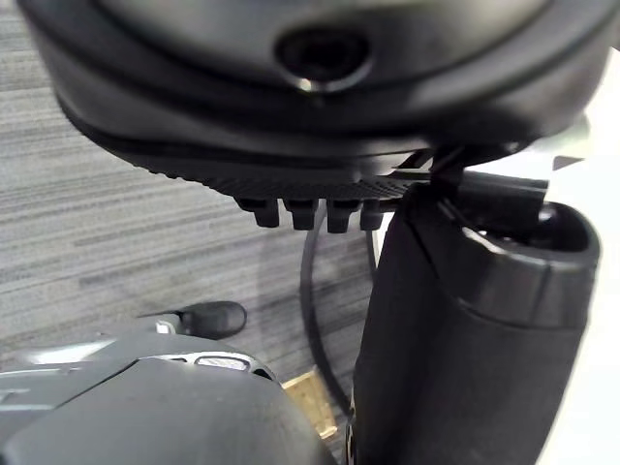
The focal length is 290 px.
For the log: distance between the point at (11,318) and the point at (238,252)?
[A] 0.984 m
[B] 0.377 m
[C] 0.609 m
[B]
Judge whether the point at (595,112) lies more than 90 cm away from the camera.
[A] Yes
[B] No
[B]
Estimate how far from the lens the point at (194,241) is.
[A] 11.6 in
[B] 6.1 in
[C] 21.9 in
[C]
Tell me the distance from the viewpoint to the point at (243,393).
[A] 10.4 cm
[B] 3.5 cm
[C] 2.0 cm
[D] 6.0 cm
[A]
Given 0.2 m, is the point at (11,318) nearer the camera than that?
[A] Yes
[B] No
[B]
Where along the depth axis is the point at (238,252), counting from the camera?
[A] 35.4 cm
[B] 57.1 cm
[B]
